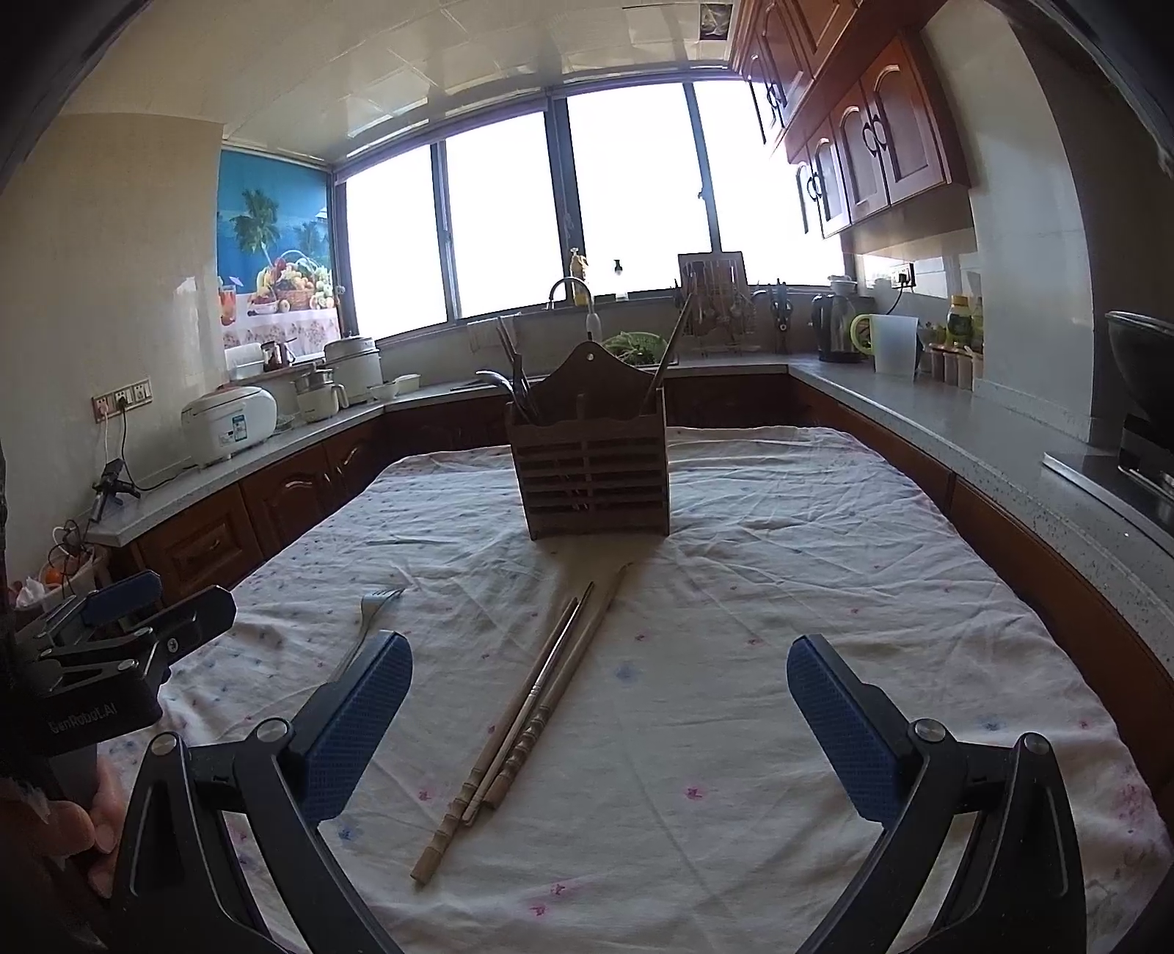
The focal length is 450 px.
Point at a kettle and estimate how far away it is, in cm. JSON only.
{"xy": [833, 312], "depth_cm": 119.8}
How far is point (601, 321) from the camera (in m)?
1.806
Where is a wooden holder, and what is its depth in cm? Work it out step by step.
Position in the image: (593, 472)
Opposite edges: (580, 344), (592, 533)
Apparent span = sqrt((592 - 580)**2 + (533 - 344)**2) = 189 px
True span ~ 19.2 cm
Depth = focal length * true span / apparent span = 450 * 19.2 / 189 = 45.7 cm
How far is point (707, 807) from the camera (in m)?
0.166
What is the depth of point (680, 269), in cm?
155.8
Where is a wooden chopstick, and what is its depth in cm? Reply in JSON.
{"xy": [527, 740], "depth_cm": 21.4}
